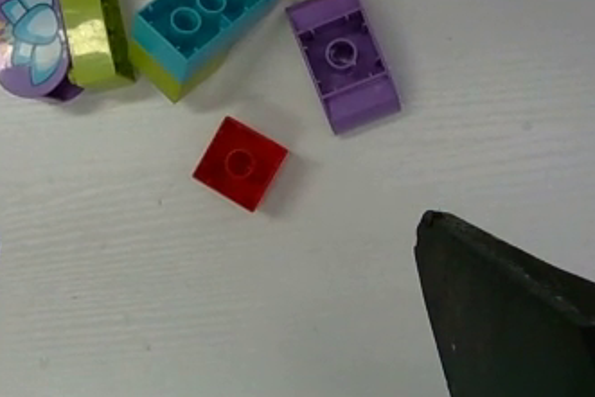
what's the side-to-side gap from the fingers to the small red lego at (241, 162)
Answer:
1.7 cm right
How deep is the small red lego at (241, 162) relative to the fingertips, in the gripper's pointing direction?
Answer:
11.2 cm
